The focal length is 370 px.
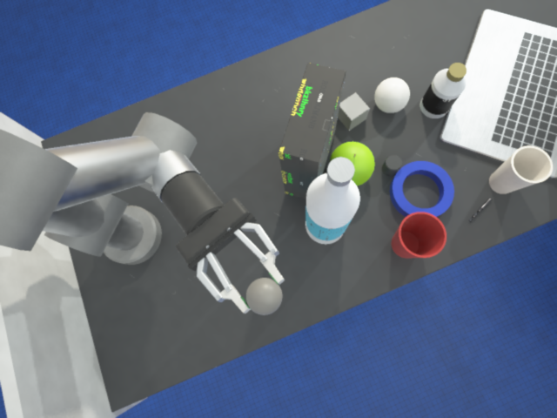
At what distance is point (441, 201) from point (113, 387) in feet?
2.25

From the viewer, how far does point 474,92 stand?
29.10 inches

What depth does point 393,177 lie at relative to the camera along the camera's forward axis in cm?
71.9

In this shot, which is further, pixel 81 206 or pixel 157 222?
pixel 157 222

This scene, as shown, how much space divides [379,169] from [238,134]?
0.977 feet

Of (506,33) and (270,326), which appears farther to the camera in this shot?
(506,33)

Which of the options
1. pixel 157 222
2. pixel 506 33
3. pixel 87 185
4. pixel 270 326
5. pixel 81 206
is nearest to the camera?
pixel 87 185

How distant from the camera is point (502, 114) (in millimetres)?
723

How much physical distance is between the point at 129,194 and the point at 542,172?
76.4cm

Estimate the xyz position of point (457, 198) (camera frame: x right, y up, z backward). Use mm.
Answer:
(342, 21, -701)

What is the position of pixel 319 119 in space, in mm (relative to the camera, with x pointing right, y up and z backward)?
(60, 130, -534)

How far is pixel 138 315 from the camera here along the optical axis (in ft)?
2.25

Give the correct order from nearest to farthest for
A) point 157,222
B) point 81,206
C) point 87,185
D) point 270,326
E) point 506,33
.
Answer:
point 87,185
point 81,206
point 270,326
point 157,222
point 506,33

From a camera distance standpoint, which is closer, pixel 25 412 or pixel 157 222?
pixel 25 412

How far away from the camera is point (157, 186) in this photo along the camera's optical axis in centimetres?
48.4

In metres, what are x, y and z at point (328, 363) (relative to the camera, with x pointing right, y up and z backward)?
(0.207, -0.638, -1.512)

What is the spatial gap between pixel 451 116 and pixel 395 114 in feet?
0.35

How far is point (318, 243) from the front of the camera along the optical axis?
27.42 inches

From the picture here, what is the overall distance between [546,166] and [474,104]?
0.629 ft

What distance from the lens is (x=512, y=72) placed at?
29.28 inches

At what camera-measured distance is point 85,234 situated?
51.7 cm

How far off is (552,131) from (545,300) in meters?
1.13

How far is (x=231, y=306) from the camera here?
67.8cm
